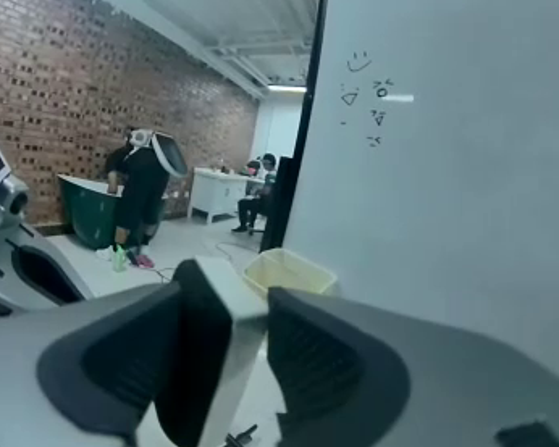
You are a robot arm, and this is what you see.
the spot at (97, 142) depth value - 192 cm
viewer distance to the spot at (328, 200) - 40 cm
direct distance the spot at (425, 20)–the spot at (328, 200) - 32 cm
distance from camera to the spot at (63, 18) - 106 cm
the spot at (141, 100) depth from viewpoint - 218 cm
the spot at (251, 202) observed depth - 334 cm
